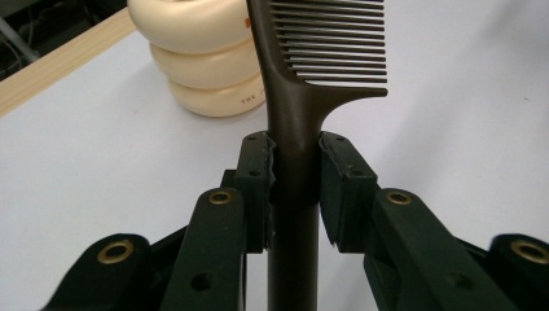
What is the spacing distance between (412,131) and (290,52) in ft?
0.529

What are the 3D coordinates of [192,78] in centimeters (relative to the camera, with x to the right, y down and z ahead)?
(-5.9, -5.5, 20.1)

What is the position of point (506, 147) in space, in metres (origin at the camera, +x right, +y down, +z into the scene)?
(0.171, -0.006, 0.205)

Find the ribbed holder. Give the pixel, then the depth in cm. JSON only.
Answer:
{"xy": [200, 58], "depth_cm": 19.1}

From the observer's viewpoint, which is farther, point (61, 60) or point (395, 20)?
point (61, 60)

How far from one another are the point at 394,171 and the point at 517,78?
0.151 meters

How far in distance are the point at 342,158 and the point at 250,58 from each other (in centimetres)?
13.8

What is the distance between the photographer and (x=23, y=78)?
33.8cm

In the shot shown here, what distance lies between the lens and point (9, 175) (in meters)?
0.226

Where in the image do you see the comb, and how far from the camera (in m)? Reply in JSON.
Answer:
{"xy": [304, 83], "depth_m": 0.095}

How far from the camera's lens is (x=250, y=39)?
191 millimetres

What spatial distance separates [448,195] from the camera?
0.620ft

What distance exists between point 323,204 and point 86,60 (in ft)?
1.234

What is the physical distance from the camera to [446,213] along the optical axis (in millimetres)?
183

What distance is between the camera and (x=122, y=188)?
0.690ft

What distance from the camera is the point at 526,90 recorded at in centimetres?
23.3

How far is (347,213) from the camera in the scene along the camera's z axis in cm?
7.7

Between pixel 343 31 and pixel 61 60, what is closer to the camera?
pixel 343 31

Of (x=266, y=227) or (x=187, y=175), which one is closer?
(x=266, y=227)
